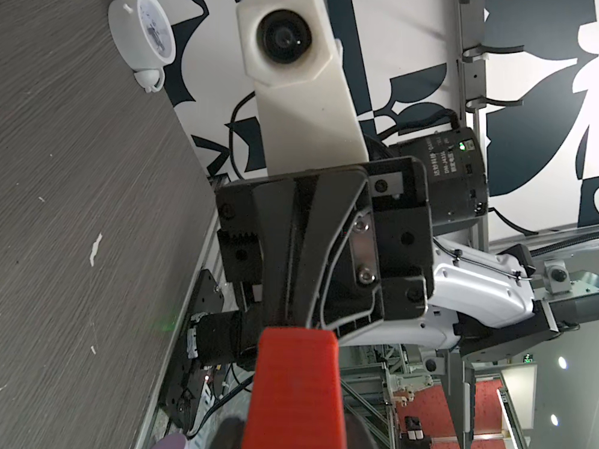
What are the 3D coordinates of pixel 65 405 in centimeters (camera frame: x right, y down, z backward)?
(-19.7, 14.2, -33.6)

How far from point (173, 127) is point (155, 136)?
5.7 cm

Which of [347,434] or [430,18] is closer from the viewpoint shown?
[347,434]

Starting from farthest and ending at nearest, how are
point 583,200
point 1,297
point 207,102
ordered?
1. point 583,200
2. point 207,102
3. point 1,297

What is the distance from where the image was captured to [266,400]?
0.08 m

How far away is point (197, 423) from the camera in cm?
51.5

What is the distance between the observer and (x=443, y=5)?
565 millimetres

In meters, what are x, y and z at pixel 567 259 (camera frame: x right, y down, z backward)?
(0.549, 0.067, -0.850)

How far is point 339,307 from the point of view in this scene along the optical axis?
17.1 cm

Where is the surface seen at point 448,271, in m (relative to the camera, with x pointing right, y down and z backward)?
(0.131, 0.039, -0.363)

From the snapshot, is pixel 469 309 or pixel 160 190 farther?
pixel 160 190

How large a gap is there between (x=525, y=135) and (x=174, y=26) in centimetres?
58.7

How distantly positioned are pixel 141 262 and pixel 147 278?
20 mm

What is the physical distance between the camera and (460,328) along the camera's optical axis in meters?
0.44

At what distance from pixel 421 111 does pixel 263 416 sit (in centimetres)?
65.1

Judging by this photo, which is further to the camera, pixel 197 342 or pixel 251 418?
pixel 197 342

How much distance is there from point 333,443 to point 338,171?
4.56 inches

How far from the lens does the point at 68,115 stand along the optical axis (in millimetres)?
391

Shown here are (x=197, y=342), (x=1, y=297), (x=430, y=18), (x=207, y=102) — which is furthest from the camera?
(x=207, y=102)

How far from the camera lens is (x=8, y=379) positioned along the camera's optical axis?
291 mm

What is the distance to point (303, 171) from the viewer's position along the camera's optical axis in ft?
0.62

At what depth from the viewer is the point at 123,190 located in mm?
457

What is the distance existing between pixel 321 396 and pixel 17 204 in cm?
33.5
